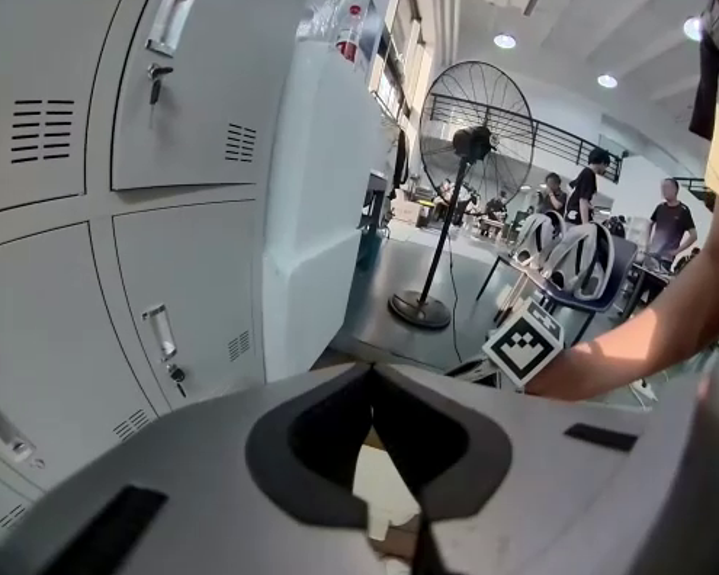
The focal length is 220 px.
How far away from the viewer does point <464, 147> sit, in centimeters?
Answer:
92.1
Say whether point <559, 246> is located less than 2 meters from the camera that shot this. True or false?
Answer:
True
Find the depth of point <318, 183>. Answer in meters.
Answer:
0.502
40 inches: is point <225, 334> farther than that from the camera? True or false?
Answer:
False
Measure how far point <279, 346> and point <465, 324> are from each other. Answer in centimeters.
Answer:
117.9
